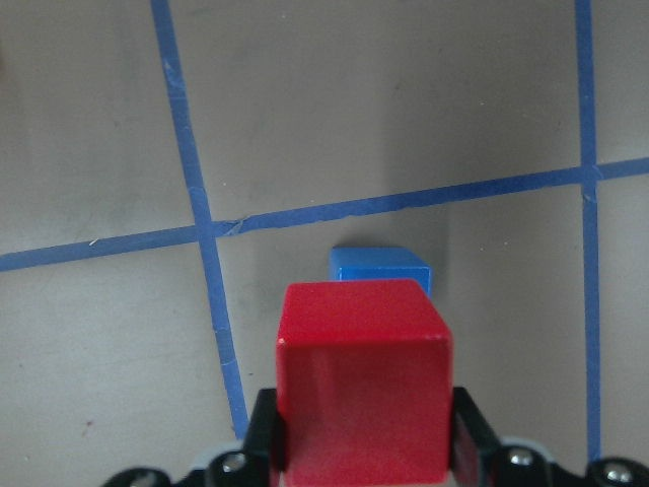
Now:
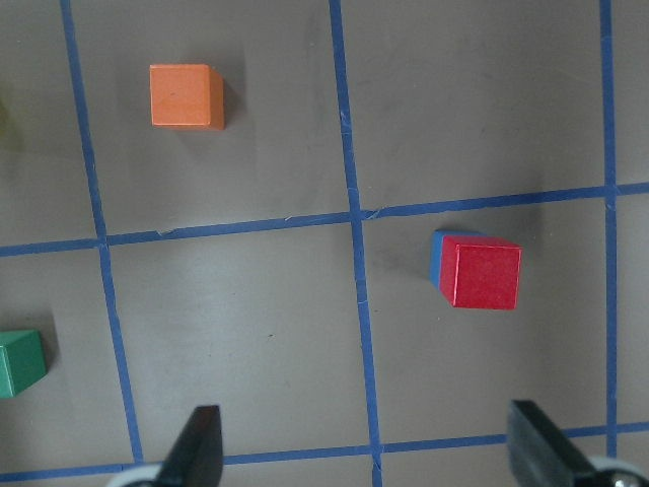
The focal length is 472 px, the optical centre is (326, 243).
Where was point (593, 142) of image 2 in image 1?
[563, 101]
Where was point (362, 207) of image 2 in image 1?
[215, 217]
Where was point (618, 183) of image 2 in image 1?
[599, 161]
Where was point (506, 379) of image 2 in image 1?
hidden
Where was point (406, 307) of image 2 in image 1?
hidden
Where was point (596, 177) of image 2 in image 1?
[569, 154]
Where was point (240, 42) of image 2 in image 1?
out of view
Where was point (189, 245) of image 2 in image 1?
out of view
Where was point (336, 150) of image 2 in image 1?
[162, 127]
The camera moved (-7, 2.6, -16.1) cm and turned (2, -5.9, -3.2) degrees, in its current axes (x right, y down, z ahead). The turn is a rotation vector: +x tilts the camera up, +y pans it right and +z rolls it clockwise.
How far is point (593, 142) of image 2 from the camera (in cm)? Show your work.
Match in image 1: (563, 101)
Lens distortion: small
Without the rotation = (563, 101) rotated by (-2, 5.9, 3.2) degrees = (632, 126)
Shift in x = 632 - 593 = 39 px
Pixels from centre = 632 - 326 = 306 px
Depth = (focal length * move right - pixels from centre * move ahead) / shift = (472 * (-7) - 306 * (-16.1)) / 39 = (-3304 - (-4926.6)) / 39 = 1622.6 / 39 = 41.6 cm
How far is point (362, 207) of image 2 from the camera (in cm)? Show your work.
Match in image 1: (215, 217)
Lens distortion: small
Without the rotation = (215, 217) rotated by (-2, 5.9, 3.2) degrees = (266, 229)
Shift in x = 266 - 362 = -96 px
Pixels from centre = 266 - 326 = -60 px
Depth = (focal length * move right - pixels from centre * move ahead) / shift = (472 * (-7) - (-60) * (-16.1)) / (-96) = (-3304 - 966) / (-96) = -4270 / (-96) = 44.5 cm
